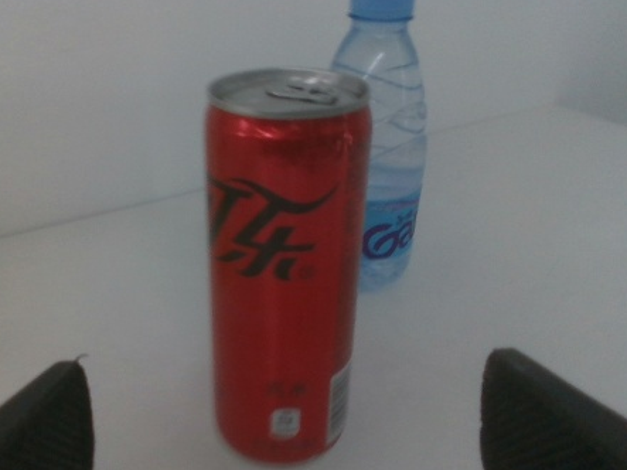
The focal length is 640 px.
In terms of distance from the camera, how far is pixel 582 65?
2.314ft

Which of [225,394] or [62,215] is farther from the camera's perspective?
[62,215]

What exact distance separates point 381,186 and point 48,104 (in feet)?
0.717

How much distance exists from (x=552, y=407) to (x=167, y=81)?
39.2 centimetres

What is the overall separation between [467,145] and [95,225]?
33.7cm

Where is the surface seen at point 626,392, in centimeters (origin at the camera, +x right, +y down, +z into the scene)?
(14.7, 7.5, 31.5)

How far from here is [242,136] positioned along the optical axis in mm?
190

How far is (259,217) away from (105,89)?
0.261 meters

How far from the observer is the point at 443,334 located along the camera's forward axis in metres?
0.346

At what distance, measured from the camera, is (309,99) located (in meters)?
0.200

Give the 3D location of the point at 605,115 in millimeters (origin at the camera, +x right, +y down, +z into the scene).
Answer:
(337, -139, 776)

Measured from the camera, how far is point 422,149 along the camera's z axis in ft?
1.169

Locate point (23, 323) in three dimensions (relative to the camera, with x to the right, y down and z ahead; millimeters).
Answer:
(-156, 48, 335)

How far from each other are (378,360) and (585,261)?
174 mm

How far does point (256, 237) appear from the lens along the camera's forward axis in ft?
0.680

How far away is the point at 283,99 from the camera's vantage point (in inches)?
7.85

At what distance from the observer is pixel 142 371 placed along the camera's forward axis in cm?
30.9

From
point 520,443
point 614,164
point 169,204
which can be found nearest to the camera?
point 520,443

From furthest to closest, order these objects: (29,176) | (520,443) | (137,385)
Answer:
(29,176) > (137,385) > (520,443)

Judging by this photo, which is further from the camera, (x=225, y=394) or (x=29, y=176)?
(x=29, y=176)

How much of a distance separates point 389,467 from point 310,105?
158 millimetres

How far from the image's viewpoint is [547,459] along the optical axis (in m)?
0.096

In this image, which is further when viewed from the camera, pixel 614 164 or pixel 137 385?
pixel 614 164
